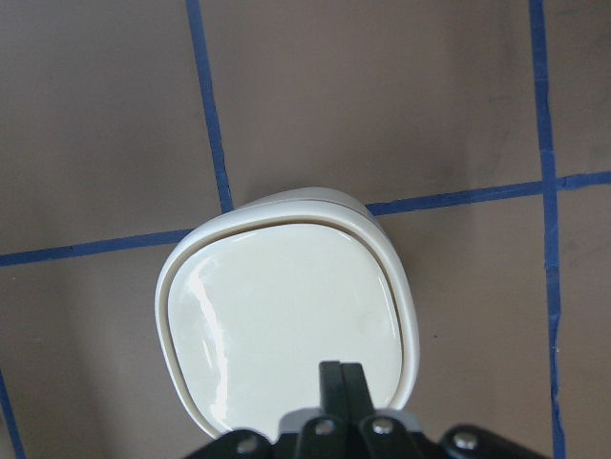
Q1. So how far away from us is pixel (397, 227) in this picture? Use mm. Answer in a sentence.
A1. In this image, the depth of pixel (397, 227) is roughly 340 mm.

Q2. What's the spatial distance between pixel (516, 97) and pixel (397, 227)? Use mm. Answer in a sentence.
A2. The vector from pixel (516, 97) to pixel (397, 227) has a length of 125 mm.

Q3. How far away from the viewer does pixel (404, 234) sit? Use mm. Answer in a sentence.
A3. In camera coordinates, pixel (404, 234) has a depth of 340 mm.

